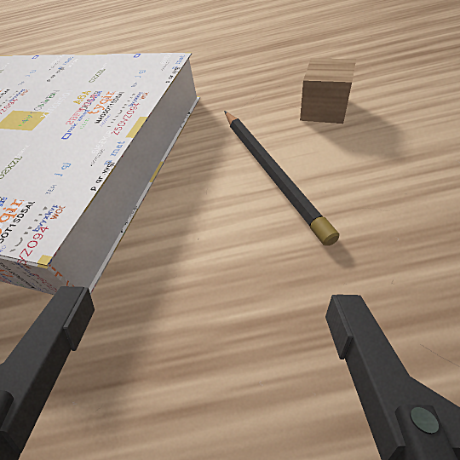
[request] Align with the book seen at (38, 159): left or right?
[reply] Left.
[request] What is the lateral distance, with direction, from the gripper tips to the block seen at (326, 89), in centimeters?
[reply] Right 6.0 centimeters.
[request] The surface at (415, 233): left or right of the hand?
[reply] Right.
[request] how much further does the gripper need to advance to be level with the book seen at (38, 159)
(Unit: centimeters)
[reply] 7.9 centimeters.
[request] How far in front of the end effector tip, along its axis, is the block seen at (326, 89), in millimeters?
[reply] 123 millimeters.
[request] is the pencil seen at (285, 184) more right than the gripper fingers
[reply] Yes.
